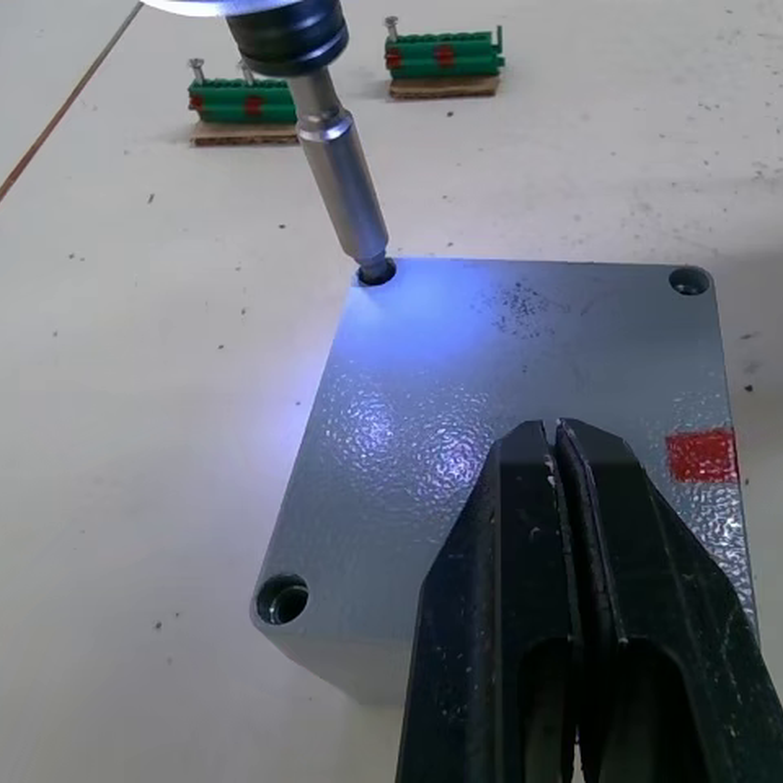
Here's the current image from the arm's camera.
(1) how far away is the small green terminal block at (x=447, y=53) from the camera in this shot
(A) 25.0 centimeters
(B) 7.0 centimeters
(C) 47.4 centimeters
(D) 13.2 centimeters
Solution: A
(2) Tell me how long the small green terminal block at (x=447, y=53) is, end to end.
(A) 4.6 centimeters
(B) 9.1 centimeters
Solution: A
